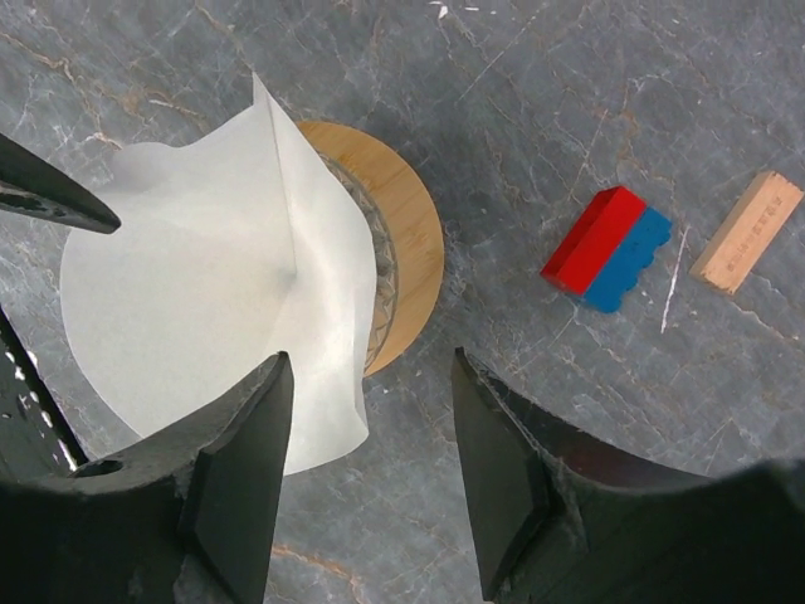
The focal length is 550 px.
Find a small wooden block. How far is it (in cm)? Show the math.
Position in the image: (770, 200)
Edge pixels: (710, 282), (784, 179)
Span in pixels = sqrt((784 - 710)^2 + (282 - 179)^2) = 127 px
True span ≈ 7.5 cm
Distance = focal length * true span / span in pixels = 550 * 7.5 / 127 = 32.5 cm
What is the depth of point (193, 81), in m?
0.330
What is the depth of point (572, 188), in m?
0.336
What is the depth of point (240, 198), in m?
0.144
